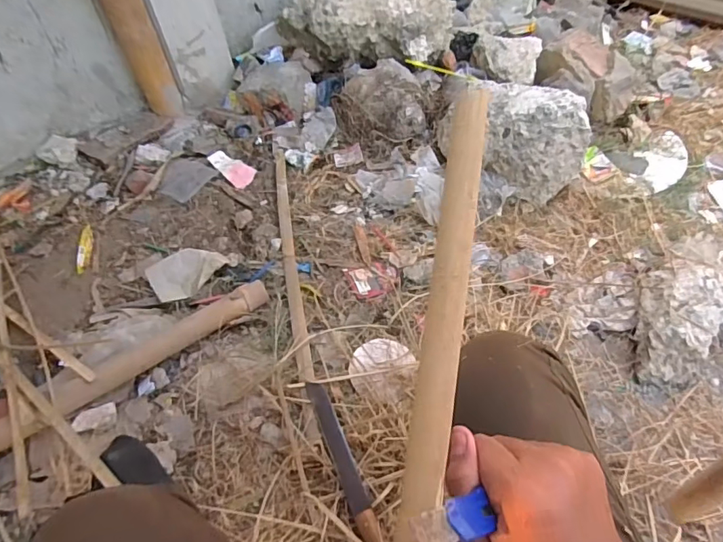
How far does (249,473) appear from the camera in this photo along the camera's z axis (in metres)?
0.80

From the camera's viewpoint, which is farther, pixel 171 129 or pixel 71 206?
pixel 171 129

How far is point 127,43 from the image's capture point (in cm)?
128.3

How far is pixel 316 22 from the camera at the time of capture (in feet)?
4.31

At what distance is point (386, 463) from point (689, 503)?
43.7 cm

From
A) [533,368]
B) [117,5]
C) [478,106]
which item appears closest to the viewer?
[478,106]

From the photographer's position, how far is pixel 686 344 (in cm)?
78.8

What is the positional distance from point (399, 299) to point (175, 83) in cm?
87.7

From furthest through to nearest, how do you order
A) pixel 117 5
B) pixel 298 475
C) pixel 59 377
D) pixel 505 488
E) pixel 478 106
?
pixel 117 5 > pixel 59 377 > pixel 298 475 > pixel 478 106 > pixel 505 488

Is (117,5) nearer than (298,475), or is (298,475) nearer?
(298,475)

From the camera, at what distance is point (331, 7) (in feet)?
4.26

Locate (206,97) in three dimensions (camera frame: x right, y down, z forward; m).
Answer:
(-0.428, -0.486, 1.456)

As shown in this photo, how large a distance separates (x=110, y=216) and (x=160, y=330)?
1.280 feet

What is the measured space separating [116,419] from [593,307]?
35.54 inches

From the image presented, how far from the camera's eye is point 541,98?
1055 millimetres

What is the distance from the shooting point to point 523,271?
1.02 m

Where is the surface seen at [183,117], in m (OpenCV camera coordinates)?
(-0.475, -0.417, 1.415)

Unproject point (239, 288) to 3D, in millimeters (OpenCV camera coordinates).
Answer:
(-229, 34, 980)

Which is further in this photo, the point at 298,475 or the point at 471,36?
the point at 471,36

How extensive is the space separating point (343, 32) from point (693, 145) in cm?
95.9

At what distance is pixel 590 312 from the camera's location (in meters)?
0.95

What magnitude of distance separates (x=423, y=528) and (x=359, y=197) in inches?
39.96

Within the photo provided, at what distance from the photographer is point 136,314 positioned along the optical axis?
1.02m
